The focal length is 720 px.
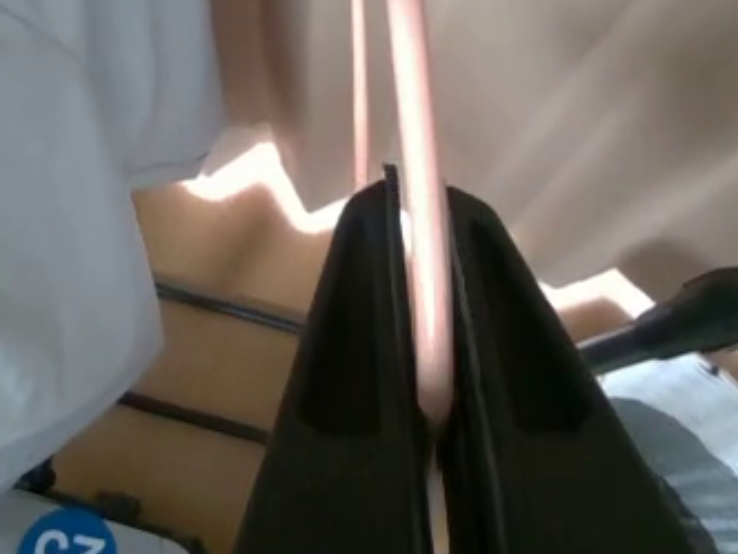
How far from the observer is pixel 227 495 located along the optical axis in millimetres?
1010

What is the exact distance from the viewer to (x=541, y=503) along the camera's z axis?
3.02 inches

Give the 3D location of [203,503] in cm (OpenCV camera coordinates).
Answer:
(-22.7, 30.9, 100.5)

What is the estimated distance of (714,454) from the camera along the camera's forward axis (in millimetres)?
722

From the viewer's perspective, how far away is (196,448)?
1016mm

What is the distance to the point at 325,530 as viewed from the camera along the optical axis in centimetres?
7.6

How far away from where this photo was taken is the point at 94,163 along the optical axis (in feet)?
1.363

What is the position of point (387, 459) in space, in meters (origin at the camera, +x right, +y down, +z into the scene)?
(0.002, 0.021, 0.084)

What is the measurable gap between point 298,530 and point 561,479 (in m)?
0.028

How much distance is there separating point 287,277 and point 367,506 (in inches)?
40.11

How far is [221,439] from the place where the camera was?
40.27 inches

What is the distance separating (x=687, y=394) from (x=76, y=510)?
0.618m

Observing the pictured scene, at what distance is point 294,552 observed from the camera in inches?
2.92

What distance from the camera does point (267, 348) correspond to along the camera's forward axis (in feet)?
3.472

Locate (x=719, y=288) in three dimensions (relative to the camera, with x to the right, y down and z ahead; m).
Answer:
(0.138, 0.004, 0.286)
